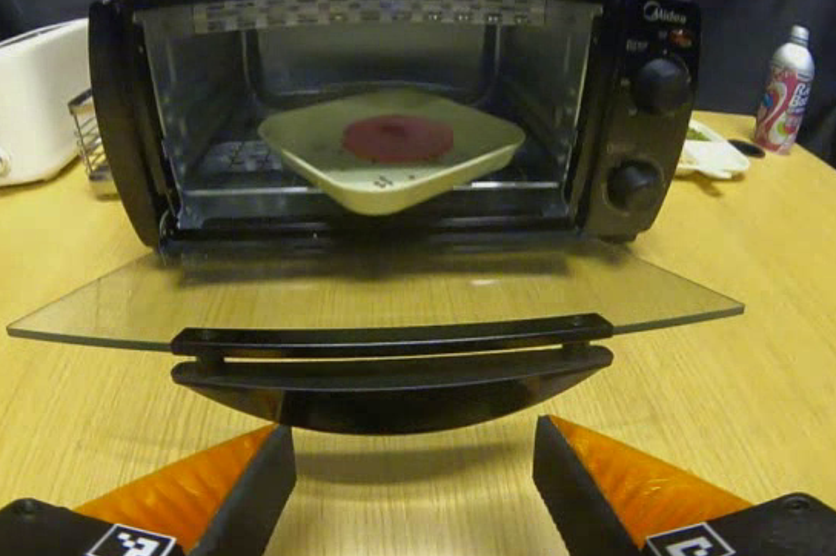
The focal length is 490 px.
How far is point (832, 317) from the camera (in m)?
0.241
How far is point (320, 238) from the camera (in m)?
0.283
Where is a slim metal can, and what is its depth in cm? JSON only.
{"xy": [787, 91], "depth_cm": 43.2}
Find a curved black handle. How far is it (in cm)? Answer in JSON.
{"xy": [438, 390], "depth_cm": 13.4}
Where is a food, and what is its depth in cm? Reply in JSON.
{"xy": [398, 137], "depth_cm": 29.6}
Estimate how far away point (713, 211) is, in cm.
35.4
